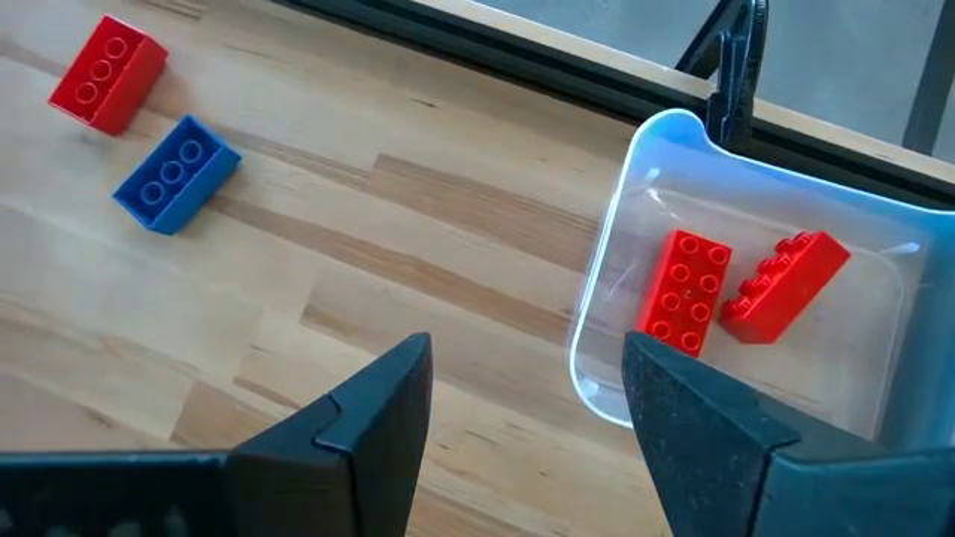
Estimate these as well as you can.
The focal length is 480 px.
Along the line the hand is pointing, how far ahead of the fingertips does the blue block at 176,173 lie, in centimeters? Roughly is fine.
19 cm
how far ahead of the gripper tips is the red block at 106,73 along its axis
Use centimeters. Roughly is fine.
22 cm
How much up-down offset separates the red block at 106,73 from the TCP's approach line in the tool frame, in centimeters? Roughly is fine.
6 cm up
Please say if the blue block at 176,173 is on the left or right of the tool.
left
